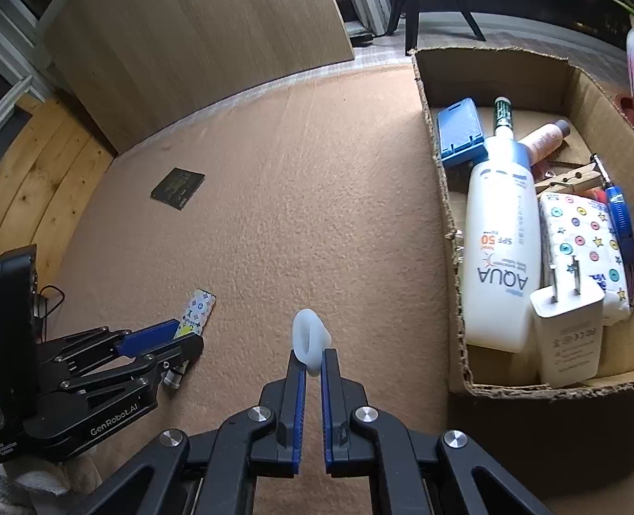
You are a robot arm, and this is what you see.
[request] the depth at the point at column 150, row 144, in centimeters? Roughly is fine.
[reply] 46 cm
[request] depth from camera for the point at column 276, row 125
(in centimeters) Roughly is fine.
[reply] 30 cm
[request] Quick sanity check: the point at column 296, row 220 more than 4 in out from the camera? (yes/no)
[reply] Yes
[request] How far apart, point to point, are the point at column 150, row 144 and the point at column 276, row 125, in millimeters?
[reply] 322 mm
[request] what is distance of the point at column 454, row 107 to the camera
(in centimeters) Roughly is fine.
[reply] 20 cm
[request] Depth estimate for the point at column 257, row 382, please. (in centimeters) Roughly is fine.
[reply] 17 cm
